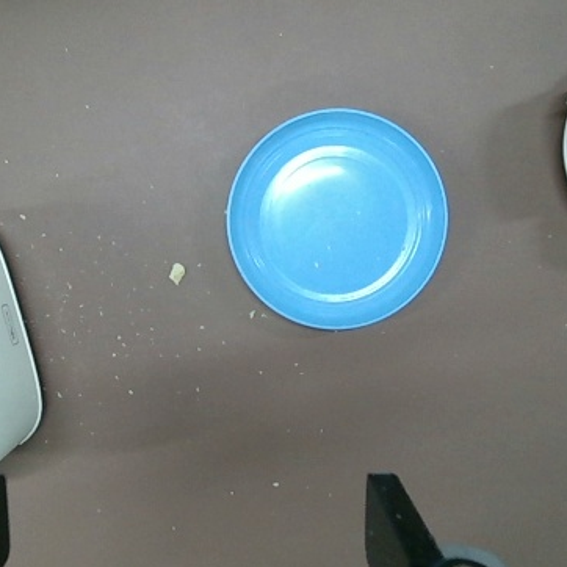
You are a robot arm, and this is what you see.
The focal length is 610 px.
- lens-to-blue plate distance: 22.1 in
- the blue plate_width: 7.8 in
